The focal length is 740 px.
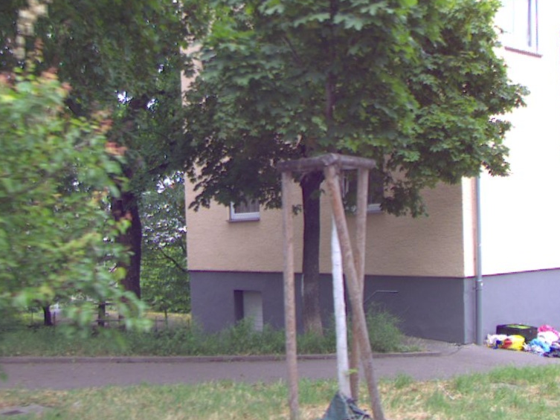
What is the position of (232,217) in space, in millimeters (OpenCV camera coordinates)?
(-1147, 172, 17516)

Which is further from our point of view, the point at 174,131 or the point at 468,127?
the point at 174,131

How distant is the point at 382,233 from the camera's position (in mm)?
14343

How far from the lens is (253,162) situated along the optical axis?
11400 mm

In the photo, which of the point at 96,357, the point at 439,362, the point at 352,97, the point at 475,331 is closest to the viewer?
the point at 352,97

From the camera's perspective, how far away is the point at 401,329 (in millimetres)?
14045

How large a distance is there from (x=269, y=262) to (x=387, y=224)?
3.29m

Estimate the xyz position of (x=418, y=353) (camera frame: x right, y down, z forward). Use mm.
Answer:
(2086, 2138, 11609)

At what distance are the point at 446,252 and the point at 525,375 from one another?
4.24 metres

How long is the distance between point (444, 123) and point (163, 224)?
2983 centimetres

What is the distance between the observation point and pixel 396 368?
1031 cm

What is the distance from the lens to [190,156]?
42.2ft

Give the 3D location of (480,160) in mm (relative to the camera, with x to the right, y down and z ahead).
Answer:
(2549, -597, 10091)

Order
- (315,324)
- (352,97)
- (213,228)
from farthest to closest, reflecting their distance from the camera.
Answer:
(213,228)
(315,324)
(352,97)

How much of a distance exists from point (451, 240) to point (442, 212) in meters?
0.50

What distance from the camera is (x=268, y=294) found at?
16642 millimetres

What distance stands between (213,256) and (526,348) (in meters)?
7.73

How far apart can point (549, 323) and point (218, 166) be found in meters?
6.49

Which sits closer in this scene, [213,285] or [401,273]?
[401,273]

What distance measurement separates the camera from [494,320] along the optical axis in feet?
44.6

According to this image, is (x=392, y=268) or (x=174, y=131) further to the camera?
(x=392, y=268)

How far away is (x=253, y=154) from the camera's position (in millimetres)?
10715

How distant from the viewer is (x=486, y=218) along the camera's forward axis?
13499 millimetres
